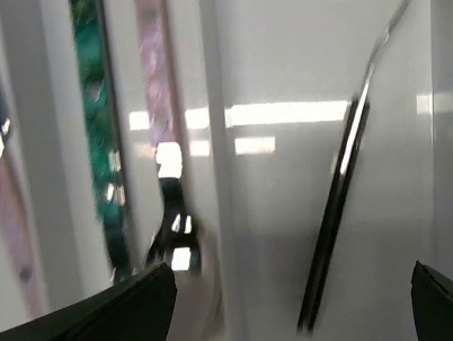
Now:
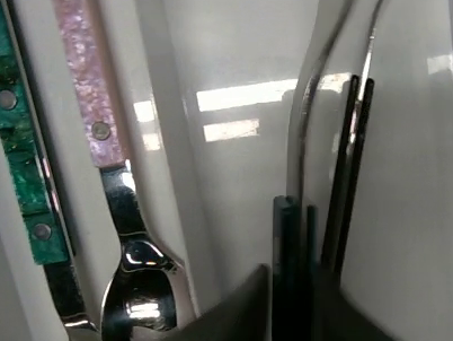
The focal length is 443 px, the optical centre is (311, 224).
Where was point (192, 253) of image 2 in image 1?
[217, 226]
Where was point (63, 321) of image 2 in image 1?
[111, 270]
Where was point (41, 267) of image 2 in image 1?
[100, 224]
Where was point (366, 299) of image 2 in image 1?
[350, 277]
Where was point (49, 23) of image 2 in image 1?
[131, 41]
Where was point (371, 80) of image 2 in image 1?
[367, 103]
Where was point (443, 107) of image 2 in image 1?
[422, 133]
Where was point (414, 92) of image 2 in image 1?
[401, 118]
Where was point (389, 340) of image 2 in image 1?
on the gripper
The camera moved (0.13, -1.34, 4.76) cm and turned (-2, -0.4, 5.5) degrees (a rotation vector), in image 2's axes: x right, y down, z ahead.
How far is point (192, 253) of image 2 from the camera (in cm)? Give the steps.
Match in image 1: (217, 226)
Lens distortion: small
Without the rotation = (217, 226) rotated by (2, 0.4, -5.5) degrees = (220, 219)
Shift in y = 219 - 253 = -34 px
Pixels from centre = 219 - 224 = -5 px
Depth = (focal length * move down - pixels from centre * move ahead) / shift = (443 * (-1.34) - (-5) * 4.76) / (-34) = (-593.62 - (-23.8)) / (-34) = -569.82 / (-34) = 16.8 cm
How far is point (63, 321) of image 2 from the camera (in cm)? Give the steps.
Match in image 1: (111, 270)
Lens distortion: small
Without the rotation = (111, 270) rotated by (2, 0.4, -5.5) degrees = (120, 273)
Shift in x = 120 - 63 = 57 px
Pixels from centre = 120 - 311 = -191 px
Depth = (focal length * move right - pixels from centre * move ahead) / shift = (443 * 0.13 - (-191) * 4.76) / 57 = (57.59 - (-909.16)) / 57 = 966.75 / 57 = 17.0 cm
